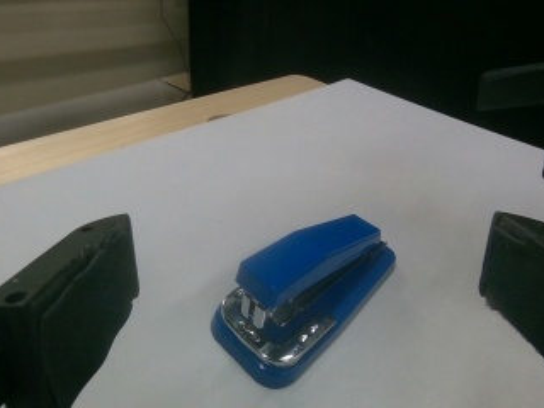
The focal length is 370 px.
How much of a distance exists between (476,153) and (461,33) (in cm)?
45.9

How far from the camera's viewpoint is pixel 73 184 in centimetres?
29.6

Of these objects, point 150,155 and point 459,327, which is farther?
point 150,155

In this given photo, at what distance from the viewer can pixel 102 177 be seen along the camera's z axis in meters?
0.308

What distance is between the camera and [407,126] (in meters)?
0.475

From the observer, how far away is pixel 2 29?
1.125m

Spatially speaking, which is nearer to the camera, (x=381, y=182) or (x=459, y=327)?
(x=459, y=327)

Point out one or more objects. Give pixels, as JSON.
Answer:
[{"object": "stapler", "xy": [305, 294]}]

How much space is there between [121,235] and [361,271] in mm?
189

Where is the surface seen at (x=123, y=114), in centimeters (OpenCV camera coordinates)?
(-60.0, -36.1, 148.4)

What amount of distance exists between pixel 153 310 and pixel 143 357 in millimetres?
29

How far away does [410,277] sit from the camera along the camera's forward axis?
260 millimetres

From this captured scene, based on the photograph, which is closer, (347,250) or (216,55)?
(347,250)

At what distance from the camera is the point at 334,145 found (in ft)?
1.338

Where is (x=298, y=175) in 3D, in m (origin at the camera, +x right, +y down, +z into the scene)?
(0.025, -0.026, 0.348)

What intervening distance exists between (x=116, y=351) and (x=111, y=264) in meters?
0.140

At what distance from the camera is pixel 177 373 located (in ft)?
0.609

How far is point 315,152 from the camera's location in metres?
0.390
